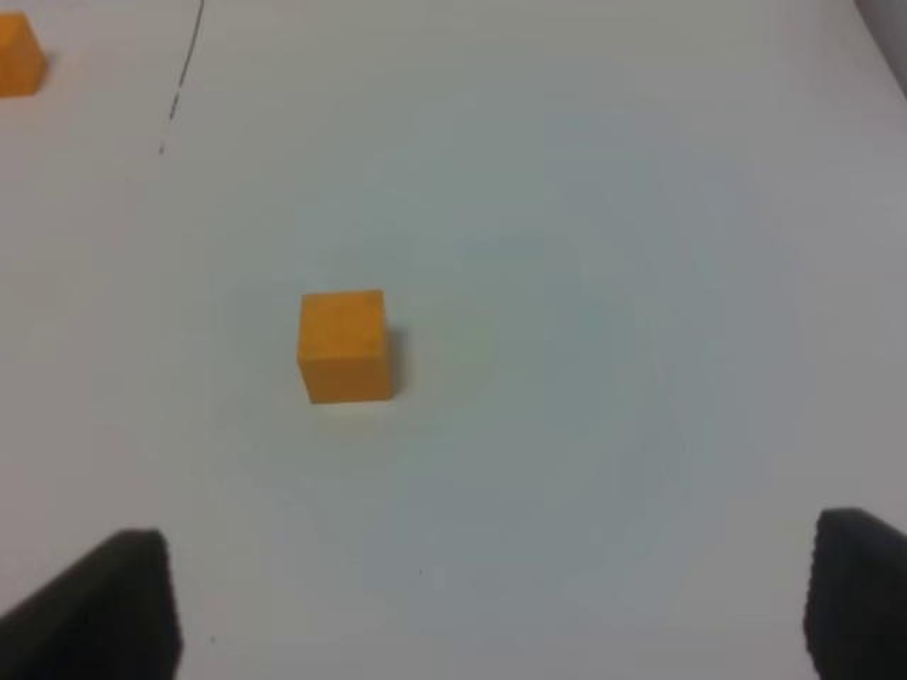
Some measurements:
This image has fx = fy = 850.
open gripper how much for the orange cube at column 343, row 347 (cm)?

4.1 centimeters

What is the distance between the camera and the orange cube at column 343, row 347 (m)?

0.377 meters

